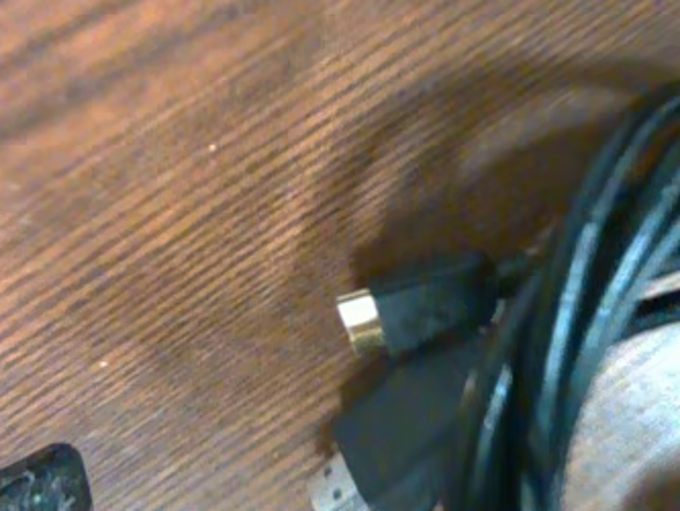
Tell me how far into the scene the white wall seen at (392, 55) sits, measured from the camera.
not in the image
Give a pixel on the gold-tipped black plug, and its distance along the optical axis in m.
(407, 311), 0.117 metres
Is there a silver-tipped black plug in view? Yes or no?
yes
